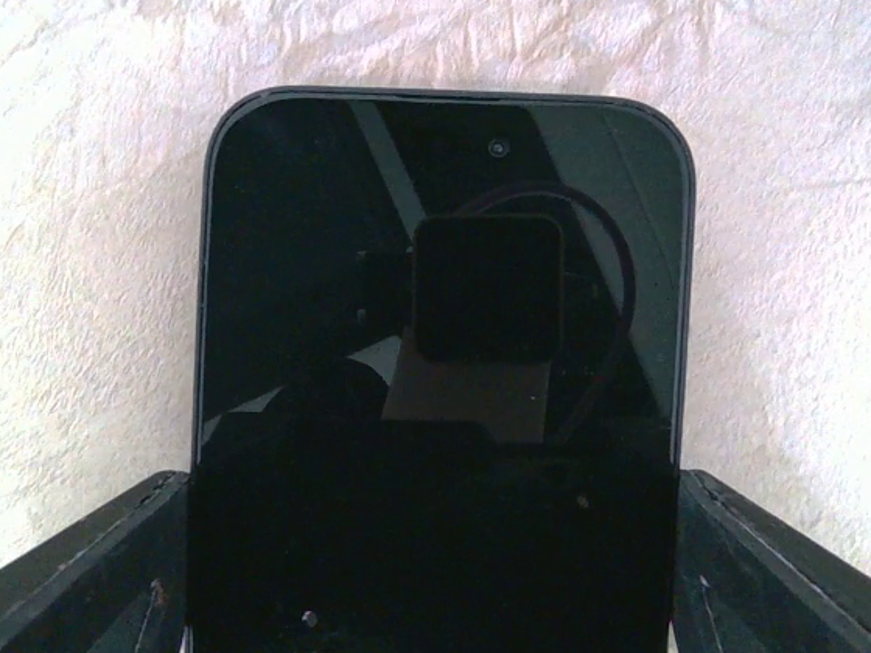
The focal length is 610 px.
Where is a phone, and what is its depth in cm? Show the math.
Position in the image: (367, 538)
Edge pixels: (196, 376), (682, 396)
Size in pixels = sqrt((682 - 196)^2 + (396 - 376)^2) = 486 px
True size: about 7.1 cm
Distance from the camera = focal length * true size / size in pixels = 610 * 7.1 / 486 = 8.9 cm
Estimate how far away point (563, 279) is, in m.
0.088
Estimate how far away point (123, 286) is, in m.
0.099
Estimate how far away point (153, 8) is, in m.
0.099
